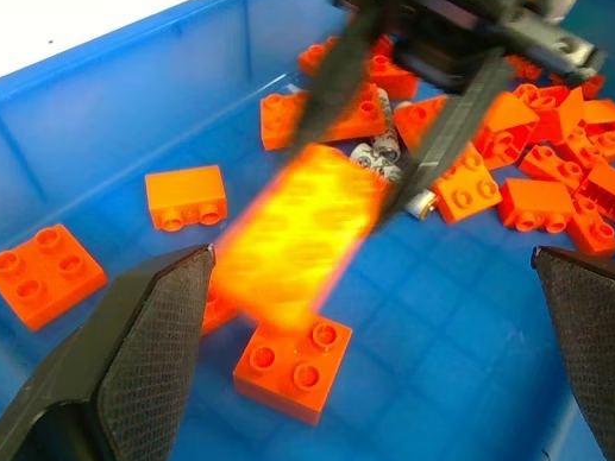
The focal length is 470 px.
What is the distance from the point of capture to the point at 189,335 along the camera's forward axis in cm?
8.8

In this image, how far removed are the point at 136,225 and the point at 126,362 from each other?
14.9cm

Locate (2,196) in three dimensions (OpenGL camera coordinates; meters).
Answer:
(-0.115, 0.013, -0.182)

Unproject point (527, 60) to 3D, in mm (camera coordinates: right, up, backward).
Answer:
(70, 55, -145)

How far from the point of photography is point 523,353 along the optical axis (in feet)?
0.60

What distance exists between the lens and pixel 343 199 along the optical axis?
6.06 inches

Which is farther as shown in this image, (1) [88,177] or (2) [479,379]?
(1) [88,177]

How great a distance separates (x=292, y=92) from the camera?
0.26m

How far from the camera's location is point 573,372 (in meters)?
0.09

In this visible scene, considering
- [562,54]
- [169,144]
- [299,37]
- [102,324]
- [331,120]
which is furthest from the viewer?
[299,37]

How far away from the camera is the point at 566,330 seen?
0.287ft

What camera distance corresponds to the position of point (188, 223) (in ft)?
0.68

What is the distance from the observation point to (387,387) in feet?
0.56

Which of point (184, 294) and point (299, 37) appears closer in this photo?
point (184, 294)

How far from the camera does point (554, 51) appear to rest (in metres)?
0.14

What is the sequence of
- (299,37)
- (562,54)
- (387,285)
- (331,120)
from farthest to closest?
(299,37) → (387,285) → (331,120) → (562,54)

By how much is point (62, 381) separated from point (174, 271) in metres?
0.03

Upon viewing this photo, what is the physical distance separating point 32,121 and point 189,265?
125 mm

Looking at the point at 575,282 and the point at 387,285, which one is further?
the point at 387,285

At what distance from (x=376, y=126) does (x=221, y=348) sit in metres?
0.13

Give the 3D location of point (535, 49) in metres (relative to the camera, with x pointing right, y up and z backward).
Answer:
(0.070, 0.056, -0.139)

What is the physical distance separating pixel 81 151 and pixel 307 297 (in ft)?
0.40

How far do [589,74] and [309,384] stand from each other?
0.13 m
